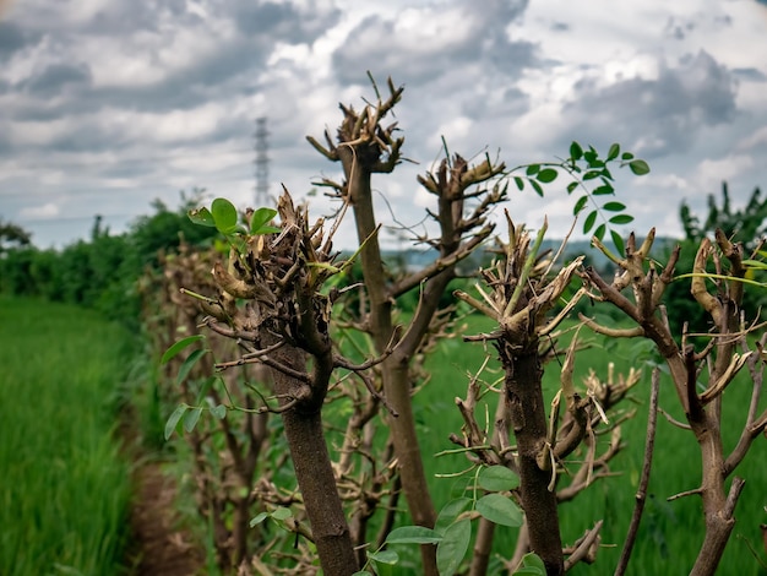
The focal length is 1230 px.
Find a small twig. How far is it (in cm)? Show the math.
Pixel: (583, 547)
Edge pixels: (565, 571), (603, 520)
Size in the image = sqrt((603 - 565)^2 + (571 - 520)^2) = 64 px
Physical size ≈ 6.0 cm
Depth = focal length * physical size / size in the image = 1230 * 6.0 / 64 = 115.3 cm
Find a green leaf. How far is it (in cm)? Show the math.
Pixel: (413, 536)
Edge pixels: (387, 536), (441, 537)
Size in the image = sqrt((441 - 387)^2 + (537 - 536)^2) = 54 px
Physical size ≈ 4.8 cm
Depth = focal length * physical size / size in the image = 1230 * 4.8 / 54 = 109.3 cm
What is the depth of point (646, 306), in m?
1.086
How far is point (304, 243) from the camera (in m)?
1.071
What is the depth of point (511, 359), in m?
1.041
